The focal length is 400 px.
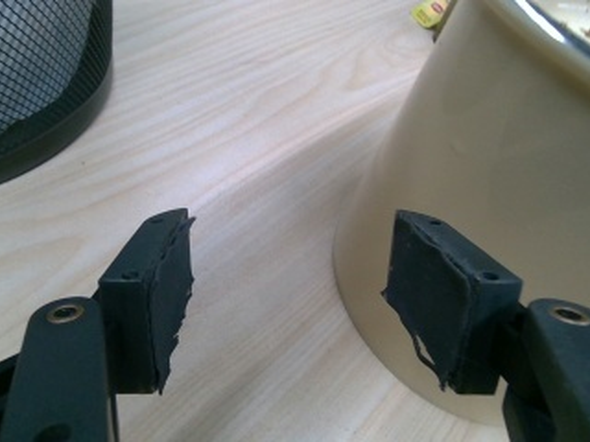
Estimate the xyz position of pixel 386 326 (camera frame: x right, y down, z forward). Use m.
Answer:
(0.037, 0.043, 0.167)

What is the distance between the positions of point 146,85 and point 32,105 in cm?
7.2

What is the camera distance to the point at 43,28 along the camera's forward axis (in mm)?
156

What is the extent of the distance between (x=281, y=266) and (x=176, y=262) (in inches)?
4.15

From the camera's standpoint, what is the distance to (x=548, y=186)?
9.8cm

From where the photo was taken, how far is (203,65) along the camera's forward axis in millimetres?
256

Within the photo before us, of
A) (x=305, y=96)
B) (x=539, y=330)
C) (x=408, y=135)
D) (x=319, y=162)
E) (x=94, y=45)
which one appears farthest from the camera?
(x=305, y=96)

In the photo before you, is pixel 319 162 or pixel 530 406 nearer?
pixel 530 406

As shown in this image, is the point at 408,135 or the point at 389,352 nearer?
the point at 408,135

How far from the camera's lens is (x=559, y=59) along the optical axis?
83 millimetres

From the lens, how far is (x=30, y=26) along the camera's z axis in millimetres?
151

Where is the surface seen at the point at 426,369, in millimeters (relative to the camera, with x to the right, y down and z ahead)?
(52, 59, 163)

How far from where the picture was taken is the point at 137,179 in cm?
19.2

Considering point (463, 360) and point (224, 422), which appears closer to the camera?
point (463, 360)

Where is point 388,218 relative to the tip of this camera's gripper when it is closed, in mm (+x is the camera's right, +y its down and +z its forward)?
(33, -8, 28)

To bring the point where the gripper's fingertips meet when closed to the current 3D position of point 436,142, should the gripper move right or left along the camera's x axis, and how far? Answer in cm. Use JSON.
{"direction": "right", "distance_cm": 4.1}

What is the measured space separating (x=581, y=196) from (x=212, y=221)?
0.142 m

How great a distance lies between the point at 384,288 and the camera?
0.521 feet

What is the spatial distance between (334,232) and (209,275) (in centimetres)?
6.9

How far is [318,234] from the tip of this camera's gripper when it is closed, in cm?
9.2

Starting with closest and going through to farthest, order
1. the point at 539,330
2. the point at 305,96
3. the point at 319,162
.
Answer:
1. the point at 539,330
2. the point at 319,162
3. the point at 305,96

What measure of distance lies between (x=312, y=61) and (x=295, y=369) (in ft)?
0.717

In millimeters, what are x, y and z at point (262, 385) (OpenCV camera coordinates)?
(-13, 64, 156)

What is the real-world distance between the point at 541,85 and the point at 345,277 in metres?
0.113

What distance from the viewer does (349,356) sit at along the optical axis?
0.567 feet

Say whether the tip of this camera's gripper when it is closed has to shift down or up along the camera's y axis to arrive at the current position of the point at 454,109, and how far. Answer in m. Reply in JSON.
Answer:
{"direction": "up", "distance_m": 0.037}

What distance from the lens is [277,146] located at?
0.233 metres
